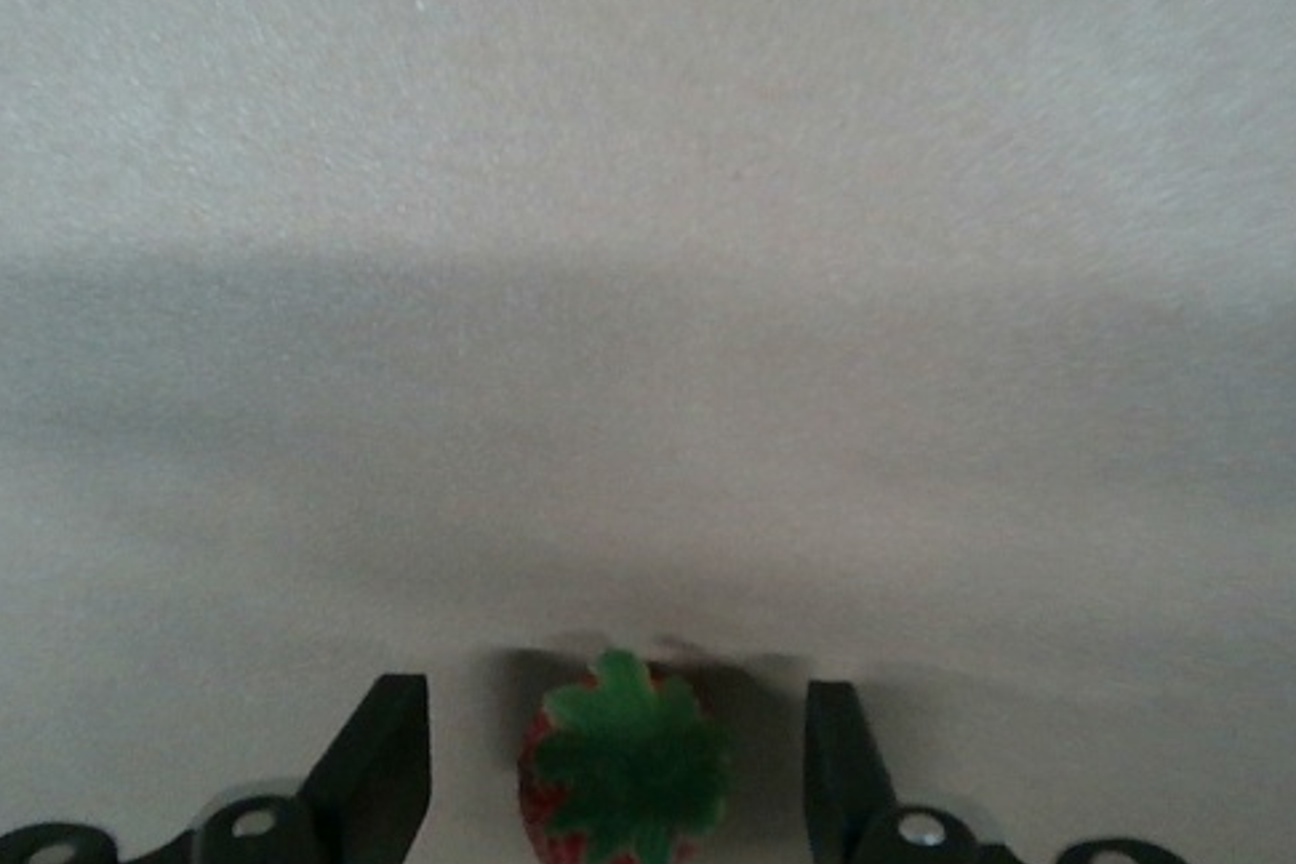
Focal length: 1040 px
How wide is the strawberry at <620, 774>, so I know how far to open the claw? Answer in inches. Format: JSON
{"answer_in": 1.2}
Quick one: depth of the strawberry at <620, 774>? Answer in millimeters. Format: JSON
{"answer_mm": 149}
